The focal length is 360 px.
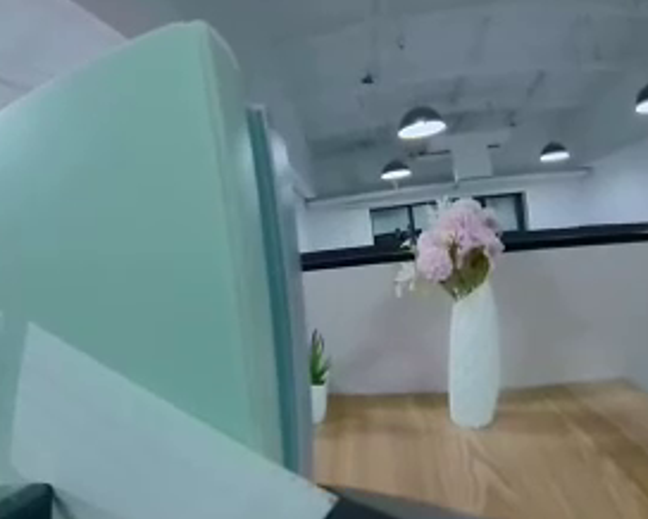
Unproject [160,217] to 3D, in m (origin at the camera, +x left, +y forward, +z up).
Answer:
(0.031, 0.066, 0.009)

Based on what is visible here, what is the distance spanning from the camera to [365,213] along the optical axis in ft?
20.858

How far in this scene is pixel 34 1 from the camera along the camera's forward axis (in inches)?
78.60

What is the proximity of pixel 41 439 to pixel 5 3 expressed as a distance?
11.772 ft

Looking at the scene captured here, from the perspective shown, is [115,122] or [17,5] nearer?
[115,122]

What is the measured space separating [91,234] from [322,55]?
4.551 metres

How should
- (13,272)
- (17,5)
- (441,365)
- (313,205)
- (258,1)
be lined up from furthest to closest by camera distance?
1. (313,205)
2. (258,1)
3. (17,5)
4. (441,365)
5. (13,272)

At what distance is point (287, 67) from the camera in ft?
13.317

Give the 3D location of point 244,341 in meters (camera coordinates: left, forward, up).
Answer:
(0.014, 0.065, -0.015)

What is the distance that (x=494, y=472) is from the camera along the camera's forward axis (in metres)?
0.395

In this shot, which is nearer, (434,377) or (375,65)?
(434,377)

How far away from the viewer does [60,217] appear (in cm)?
6.6

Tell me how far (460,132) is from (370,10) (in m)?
2.895

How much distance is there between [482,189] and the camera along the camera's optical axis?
19.891ft

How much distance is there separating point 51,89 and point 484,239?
19.78 inches

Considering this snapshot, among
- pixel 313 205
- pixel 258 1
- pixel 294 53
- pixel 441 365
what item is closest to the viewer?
pixel 441 365

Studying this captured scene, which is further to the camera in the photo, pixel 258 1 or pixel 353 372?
pixel 258 1

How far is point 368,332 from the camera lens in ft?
2.117

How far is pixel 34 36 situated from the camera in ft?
7.580

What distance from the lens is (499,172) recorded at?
19.784ft

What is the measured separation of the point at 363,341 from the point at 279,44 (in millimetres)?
3924

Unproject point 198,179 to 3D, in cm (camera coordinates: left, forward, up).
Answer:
(2.3, 6.6, 1.6)
